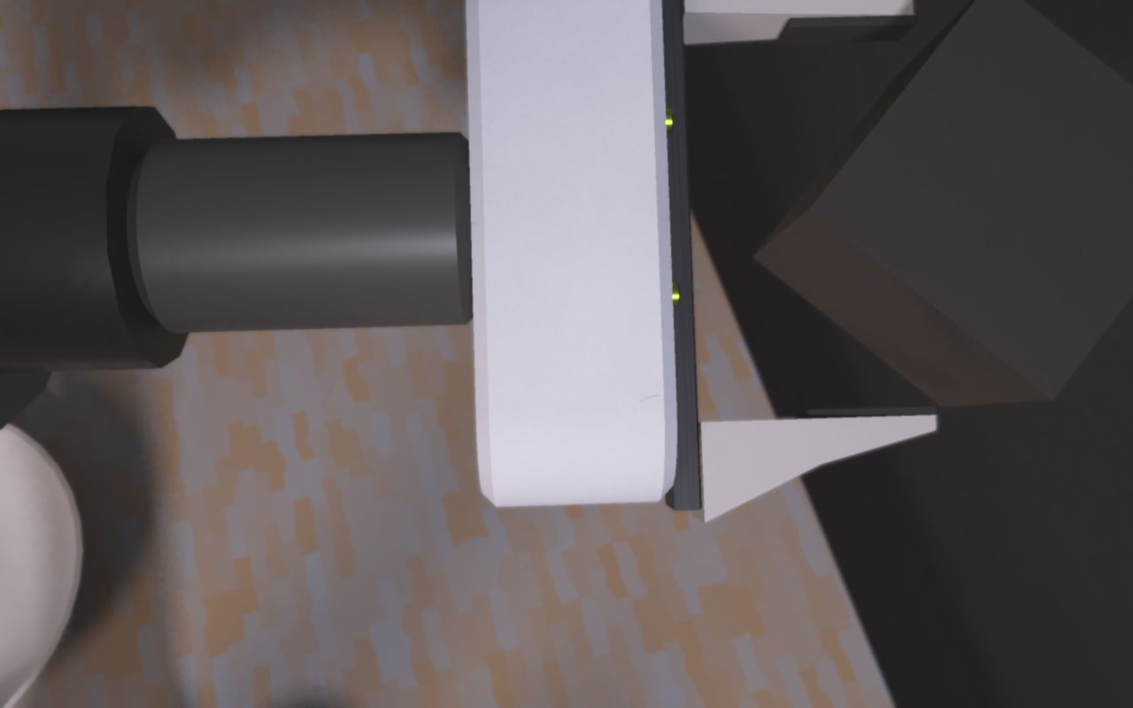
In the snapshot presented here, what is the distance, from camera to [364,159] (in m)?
0.211

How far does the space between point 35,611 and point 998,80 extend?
1.709 feet

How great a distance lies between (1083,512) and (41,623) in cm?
49.8

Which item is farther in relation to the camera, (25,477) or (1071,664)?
(25,477)

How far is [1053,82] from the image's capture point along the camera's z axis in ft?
0.664

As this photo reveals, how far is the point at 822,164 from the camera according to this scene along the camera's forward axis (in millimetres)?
664

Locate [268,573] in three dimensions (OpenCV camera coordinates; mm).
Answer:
(-155, 114, 565)

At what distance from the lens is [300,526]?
0.576 m

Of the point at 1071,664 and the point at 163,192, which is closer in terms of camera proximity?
the point at 163,192

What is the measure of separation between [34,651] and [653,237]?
1.494ft

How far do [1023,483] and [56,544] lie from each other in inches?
19.04

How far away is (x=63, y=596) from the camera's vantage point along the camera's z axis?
1.753 feet

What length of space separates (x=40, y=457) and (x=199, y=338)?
111 millimetres

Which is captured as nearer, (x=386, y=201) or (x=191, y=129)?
(x=386, y=201)

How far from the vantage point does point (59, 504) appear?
1.807 ft

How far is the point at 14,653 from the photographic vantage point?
537mm

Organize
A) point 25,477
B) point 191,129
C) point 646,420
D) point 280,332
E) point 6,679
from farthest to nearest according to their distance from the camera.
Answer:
point 191,129 > point 280,332 > point 25,477 > point 6,679 > point 646,420

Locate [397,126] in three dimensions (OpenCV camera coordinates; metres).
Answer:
(-0.107, -0.145, 0.690)

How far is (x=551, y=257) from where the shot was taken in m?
0.204

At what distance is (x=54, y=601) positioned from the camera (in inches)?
21.26

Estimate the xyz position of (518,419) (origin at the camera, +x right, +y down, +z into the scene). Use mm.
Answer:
(-9, 12, 202)

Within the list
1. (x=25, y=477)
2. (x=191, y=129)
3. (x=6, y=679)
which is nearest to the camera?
(x=6, y=679)

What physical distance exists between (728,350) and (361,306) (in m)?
0.430
